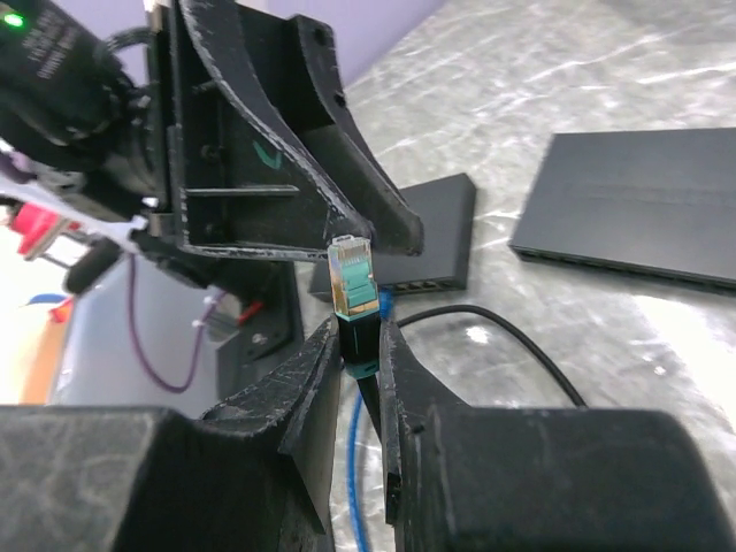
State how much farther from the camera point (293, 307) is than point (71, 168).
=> About 234 mm.
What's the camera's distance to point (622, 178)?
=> About 298 mm.
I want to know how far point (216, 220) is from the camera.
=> About 181 mm.
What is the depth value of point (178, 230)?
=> About 179 mm.
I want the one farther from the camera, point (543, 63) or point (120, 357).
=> Point (120, 357).
